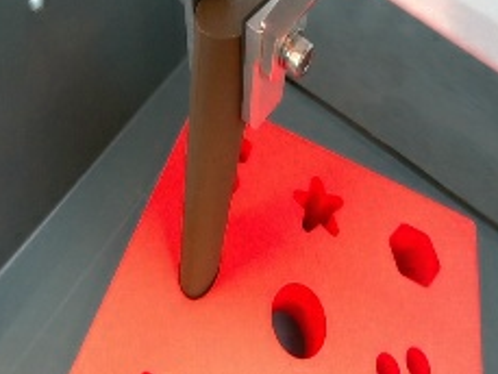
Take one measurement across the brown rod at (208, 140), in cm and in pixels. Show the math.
Actual size ≈ 2.1 cm
Opposite edges: (190, 138), (240, 144)
Size in the image = √((240 - 190)² + (144 - 138)²) = 50 px
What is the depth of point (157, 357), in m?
0.198
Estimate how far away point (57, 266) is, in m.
0.267
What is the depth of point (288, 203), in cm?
25.0
